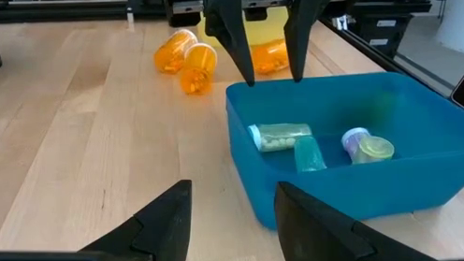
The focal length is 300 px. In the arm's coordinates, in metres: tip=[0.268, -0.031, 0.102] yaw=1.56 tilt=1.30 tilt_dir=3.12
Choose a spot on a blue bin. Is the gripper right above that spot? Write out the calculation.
Blue bin: at (448, 144)
Where the gripper would land: below the image
Error right in the image: about 0.195 m
Error up in the image: about 0.126 m
Image right, in the arm's axes = (cos(yaw), sin(yaw)) = (cos(1.56), sin(1.56)) = (0.011, 1.000)
Image up, in the arm's axes = (-sin(yaw), cos(yaw)) = (-1.000, 0.011)
Move = error right * image right + error up * image up = 0.195 * (0.011, 1.000) + 0.126 * (-1.000, 0.011) = (-0.124, 0.196) m
New position = tip + move = (0.268, -0.031) + (-0.124, 0.196) = (0.144, 0.165) m
Distance to move = sqrt((-0.124)^2 + 0.196^2) = 0.232 m
Lined up (within 0.02 m)? 0.232 >= 0.02, so no
